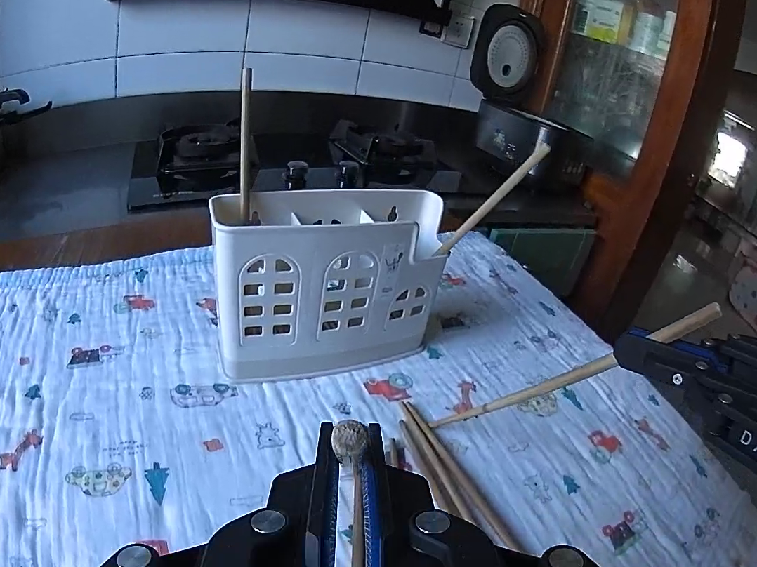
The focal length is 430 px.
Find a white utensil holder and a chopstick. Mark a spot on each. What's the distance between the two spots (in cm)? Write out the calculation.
White utensil holder: at (329, 283), depth: about 32.3 cm
Chopstick: at (688, 325), depth: about 16.4 cm
Difference in the image plane: about 18.3 cm
Depth difference = 32.3 - 16.4 = 15.9 cm
Total distance = sqrt(difference in the image plane^2 + depth difference^2) = sqrt(18.3^2 + 15.9^2) = 24.2 cm
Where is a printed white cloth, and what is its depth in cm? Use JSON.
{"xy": [71, 423], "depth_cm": 28.9}
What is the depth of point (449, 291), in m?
0.52
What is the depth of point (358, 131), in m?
0.99
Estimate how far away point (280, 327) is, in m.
0.34
